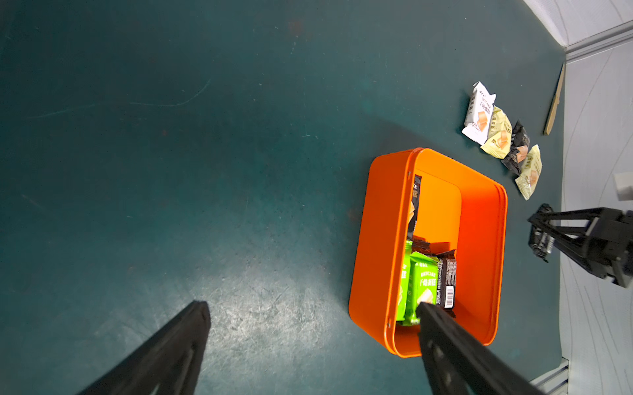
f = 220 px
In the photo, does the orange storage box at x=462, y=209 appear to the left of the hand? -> no
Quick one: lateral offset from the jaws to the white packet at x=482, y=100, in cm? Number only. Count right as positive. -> +26.1
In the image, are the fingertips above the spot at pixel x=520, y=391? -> yes
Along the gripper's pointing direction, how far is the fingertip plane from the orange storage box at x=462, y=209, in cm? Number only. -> 21.4
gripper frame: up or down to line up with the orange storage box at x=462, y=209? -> down
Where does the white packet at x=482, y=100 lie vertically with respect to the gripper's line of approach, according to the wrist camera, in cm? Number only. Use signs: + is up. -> +5.3
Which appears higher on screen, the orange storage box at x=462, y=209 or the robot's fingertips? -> the orange storage box at x=462, y=209
